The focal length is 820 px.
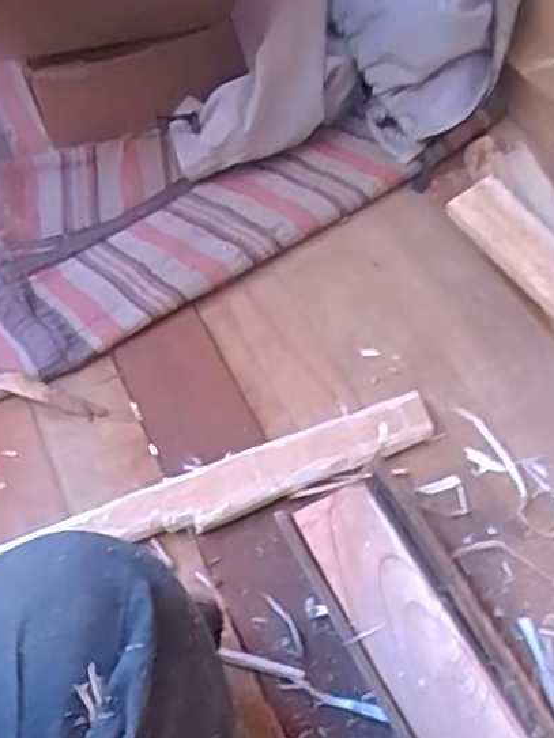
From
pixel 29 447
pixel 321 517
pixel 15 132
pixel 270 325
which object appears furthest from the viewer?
pixel 15 132

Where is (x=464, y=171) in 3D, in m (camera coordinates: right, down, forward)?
(0.186, -0.192, 0.844)

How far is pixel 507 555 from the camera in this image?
0.600 metres

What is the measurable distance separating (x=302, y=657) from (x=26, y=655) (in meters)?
0.272

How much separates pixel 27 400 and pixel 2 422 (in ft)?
0.092

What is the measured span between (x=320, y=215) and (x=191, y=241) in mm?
127

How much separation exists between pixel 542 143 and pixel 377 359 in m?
0.321

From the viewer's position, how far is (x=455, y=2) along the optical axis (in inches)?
33.51

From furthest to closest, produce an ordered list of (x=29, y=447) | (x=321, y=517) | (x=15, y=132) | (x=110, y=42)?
1. (x=15, y=132)
2. (x=110, y=42)
3. (x=29, y=447)
4. (x=321, y=517)

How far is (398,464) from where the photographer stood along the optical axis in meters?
0.649

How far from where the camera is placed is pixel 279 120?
0.829m

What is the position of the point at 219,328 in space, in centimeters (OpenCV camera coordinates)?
(-5.1, -3.5, 74.3)

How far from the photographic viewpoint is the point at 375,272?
2.543ft

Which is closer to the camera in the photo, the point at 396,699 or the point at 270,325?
the point at 396,699

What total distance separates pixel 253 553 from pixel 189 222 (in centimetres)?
35.0

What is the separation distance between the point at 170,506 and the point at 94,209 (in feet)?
1.315

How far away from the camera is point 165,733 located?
1.091ft

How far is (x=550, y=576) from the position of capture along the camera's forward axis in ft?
1.930

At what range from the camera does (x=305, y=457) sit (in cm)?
63.2

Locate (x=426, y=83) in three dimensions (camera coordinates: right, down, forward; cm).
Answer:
(15.0, -28.1, 86.4)

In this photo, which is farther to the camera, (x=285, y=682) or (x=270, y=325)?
(x=270, y=325)

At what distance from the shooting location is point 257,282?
774 mm

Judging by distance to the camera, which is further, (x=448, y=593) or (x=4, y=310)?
(x=4, y=310)
